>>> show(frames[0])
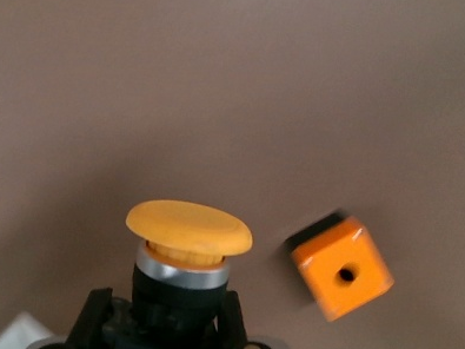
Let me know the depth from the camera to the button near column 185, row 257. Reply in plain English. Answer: The depth of the button near column 185, row 257 is 133 mm.
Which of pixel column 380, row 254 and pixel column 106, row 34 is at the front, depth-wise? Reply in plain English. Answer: In the depth comparison of pixel column 380, row 254 and pixel column 106, row 34, the closer one is pixel column 106, row 34.
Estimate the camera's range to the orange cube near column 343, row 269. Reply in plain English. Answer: The distance between the lens and the orange cube near column 343, row 269 is 502 mm.
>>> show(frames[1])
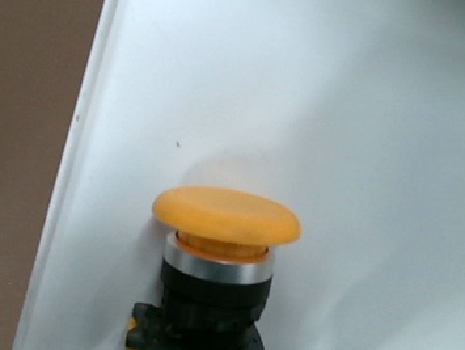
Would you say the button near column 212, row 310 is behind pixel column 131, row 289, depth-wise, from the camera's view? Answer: No.
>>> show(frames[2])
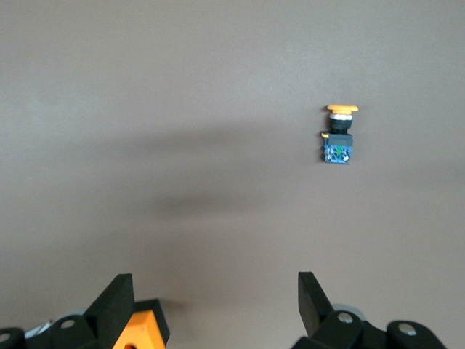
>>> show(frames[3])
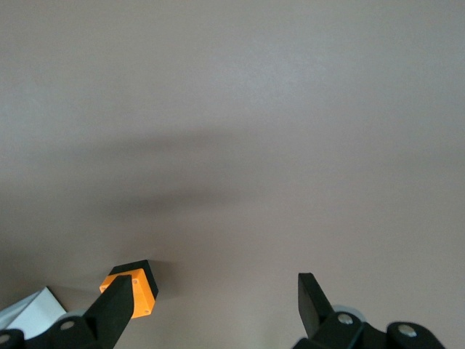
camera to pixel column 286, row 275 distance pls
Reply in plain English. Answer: In camera coordinates, pixel column 286, row 275 has a depth of 563 mm.
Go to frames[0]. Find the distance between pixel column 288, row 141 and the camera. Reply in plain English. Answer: The estimated depth of pixel column 288, row 141 from the camera is 511 mm.
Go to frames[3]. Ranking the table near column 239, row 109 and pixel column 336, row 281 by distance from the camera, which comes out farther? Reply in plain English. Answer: Checking the table near column 239, row 109 against pixel column 336, row 281, the farther from the camera turns out to be pixel column 336, row 281.
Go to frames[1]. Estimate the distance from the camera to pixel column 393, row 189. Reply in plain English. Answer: From where the picture was taken, pixel column 393, row 189 is about 159 mm away.
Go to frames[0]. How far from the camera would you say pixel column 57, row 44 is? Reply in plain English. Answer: Seen from the camera, pixel column 57, row 44 lies at a depth of 451 mm.
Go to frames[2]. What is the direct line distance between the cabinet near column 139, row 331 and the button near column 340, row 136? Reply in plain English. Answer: From the cabinet near column 139, row 331 to the button near column 340, row 136 it is 406 mm.
